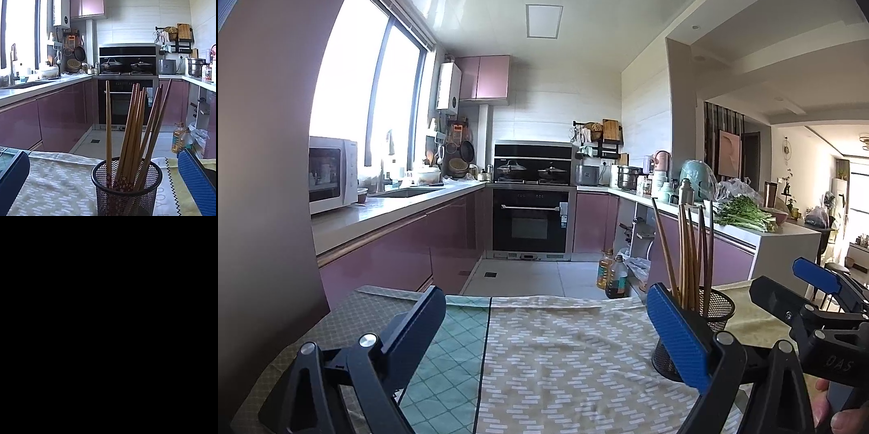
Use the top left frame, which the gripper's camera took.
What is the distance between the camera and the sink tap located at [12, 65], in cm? 151.9 centimetres or so.
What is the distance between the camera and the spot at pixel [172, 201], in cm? 27.4 centimetres or so.
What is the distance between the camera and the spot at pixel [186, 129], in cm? 171.5 centimetres or so.
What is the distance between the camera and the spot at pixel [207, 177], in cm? 8.1 centimetres or so.
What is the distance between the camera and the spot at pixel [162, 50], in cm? 271.5 centimetres or so.
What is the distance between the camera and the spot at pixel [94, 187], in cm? 33.1 centimetres or so.
